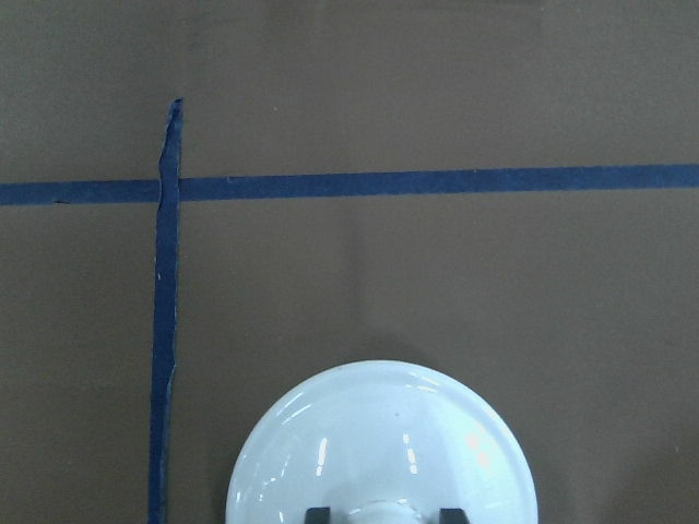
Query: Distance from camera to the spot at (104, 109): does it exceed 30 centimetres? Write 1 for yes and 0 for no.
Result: 0
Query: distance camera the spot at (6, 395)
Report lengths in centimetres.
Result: 20.3
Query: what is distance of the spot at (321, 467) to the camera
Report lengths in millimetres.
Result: 192
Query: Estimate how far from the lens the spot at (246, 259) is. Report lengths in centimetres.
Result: 20.6
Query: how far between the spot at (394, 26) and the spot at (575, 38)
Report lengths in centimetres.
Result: 7.6
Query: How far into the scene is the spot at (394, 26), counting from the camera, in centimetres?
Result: 21.7
